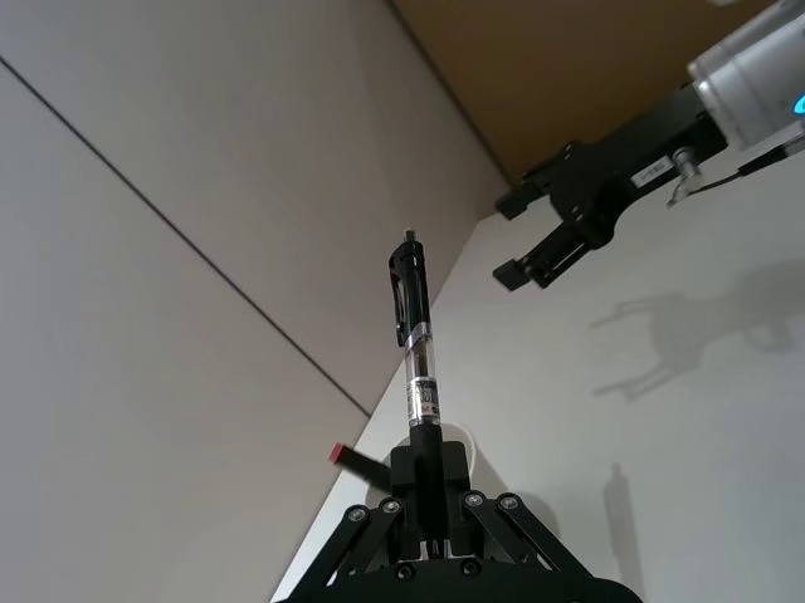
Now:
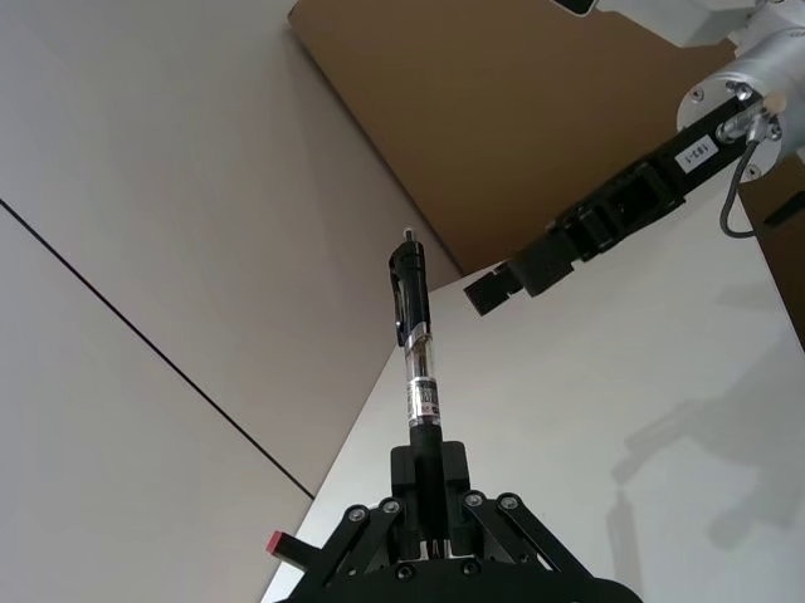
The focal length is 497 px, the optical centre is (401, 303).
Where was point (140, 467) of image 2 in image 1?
[211, 378]
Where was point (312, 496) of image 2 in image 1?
[368, 415]
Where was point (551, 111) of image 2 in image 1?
out of view
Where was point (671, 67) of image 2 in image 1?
out of view
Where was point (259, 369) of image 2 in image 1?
[320, 292]
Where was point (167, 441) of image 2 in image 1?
[235, 355]
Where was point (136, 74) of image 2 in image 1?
out of view
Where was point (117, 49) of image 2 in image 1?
out of view
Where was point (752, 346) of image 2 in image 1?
out of view
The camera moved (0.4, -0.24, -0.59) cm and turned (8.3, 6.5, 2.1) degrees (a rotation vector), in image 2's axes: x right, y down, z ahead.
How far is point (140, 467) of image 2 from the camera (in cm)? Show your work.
Same point in image 1: (211, 378)
Lens distortion: small
Corrected for the turn = (211, 378) rotated by (-8.3, -6.5, -2.1) degrees = (139, 469)
Shift in y = 469 - 467 = 2 px, too small to triangulate
Depth ~ 49.1 cm
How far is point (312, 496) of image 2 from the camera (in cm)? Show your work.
Same point in image 1: (368, 415)
Lens distortion: small
Corrected for the turn = (368, 415) rotated by (-8.3, -6.5, -2.1) degrees = (314, 498)
Shift in x = 314 - 312 = 2 px, too small to triangulate
Depth ~ 63.6 cm
